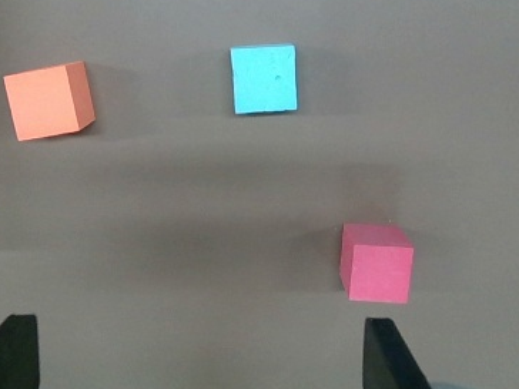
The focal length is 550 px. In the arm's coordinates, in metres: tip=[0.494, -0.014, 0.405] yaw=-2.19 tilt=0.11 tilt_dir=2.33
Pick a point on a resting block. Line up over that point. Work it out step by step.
Resting block: at (378, 251)
Going straight down, the gripper lands at: (235, 112)
Offset right in the image ~ 0.136 m
Offset up in the image ~ -0.137 m
Image right, in the arm's axes = (cos(yaw), sin(yaw)) = (cos(-2.19), sin(-2.19)) = (-0.580, -0.814)
Image up, in the arm's axes = (-sin(yaw), cos(yaw)) = (0.814, -0.580)
Move = offset right * image right + offset up * image up = 0.136 * (-0.580, -0.814) + (-0.137) * (0.814, -0.580) = (-0.190, -0.031) m
Target = tip + move = (0.494, -0.014) + (-0.190, -0.031) = (0.304, -0.045) m
Length of the move = sqrt((-0.190)**2 + (-0.031)**2) = 0.193 m
Lined up already (within 0.02 m)? 0.193 >= 0.02, so no
